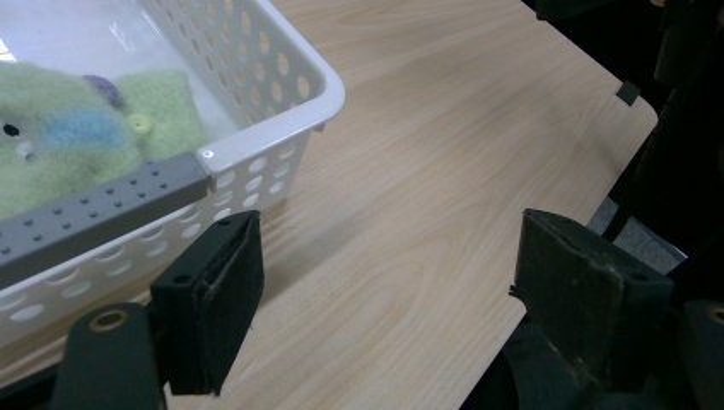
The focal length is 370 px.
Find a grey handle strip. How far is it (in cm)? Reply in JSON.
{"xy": [105, 212], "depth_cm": 9.4}
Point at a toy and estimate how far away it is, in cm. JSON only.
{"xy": [75, 144], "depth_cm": 13.4}
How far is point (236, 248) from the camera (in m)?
0.080
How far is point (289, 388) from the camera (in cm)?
16.0
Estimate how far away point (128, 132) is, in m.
0.152
